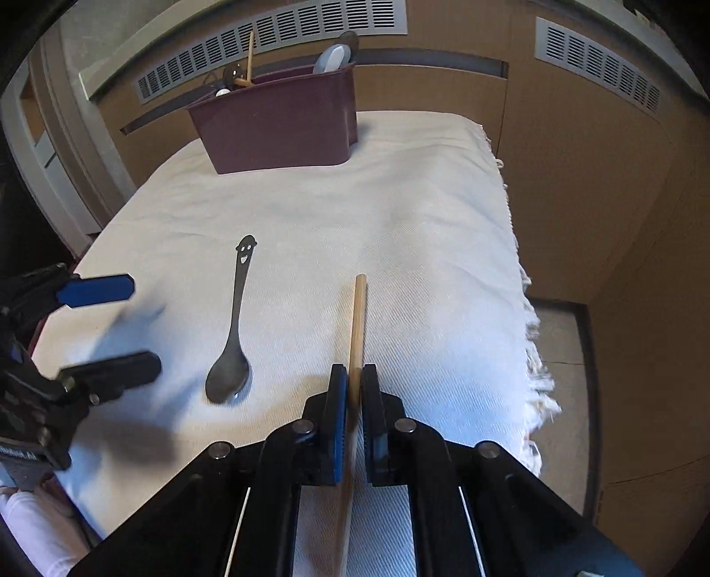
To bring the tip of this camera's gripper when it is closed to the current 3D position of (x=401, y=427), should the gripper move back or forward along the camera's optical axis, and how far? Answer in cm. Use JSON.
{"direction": "back", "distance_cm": 5.0}

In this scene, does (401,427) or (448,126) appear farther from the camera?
(448,126)

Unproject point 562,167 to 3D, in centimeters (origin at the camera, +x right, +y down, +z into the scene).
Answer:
(37.0, -23.6, 33.2)

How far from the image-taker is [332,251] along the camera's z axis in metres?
0.183

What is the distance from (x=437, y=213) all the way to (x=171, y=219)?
275 mm

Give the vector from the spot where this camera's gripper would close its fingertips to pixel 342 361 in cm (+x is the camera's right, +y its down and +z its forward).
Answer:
(-0.6, -0.6, 0.9)

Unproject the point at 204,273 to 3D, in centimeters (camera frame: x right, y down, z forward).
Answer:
(-11.6, -2.2, 18.9)

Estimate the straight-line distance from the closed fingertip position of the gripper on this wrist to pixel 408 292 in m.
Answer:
0.057

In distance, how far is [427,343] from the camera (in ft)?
0.439

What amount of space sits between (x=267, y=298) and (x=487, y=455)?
14.8 cm

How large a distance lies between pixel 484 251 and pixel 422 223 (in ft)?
0.156

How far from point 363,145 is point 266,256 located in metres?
0.190

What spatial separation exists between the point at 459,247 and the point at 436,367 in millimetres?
84

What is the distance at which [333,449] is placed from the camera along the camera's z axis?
0.241 ft

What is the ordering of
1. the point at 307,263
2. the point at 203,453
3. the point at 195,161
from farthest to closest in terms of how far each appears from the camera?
the point at 195,161, the point at 307,263, the point at 203,453

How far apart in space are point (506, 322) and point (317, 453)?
0.122 metres

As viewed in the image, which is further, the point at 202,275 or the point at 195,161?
the point at 195,161

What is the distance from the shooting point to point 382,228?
0.189 m

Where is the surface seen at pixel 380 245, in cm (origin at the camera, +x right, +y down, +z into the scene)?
(1.8, -3.8, 18.0)

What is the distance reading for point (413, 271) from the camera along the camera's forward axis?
6.35 inches

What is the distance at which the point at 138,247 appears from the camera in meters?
0.231

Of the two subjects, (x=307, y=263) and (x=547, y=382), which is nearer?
(x=547, y=382)

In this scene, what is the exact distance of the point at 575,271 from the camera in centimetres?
51.0

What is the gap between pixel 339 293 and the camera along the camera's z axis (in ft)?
0.534

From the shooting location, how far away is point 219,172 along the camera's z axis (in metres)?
0.288

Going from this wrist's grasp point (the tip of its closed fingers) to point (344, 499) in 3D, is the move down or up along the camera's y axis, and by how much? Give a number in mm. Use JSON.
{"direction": "down", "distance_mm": 50}

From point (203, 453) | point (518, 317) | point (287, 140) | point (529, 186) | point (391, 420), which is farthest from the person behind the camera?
point (529, 186)
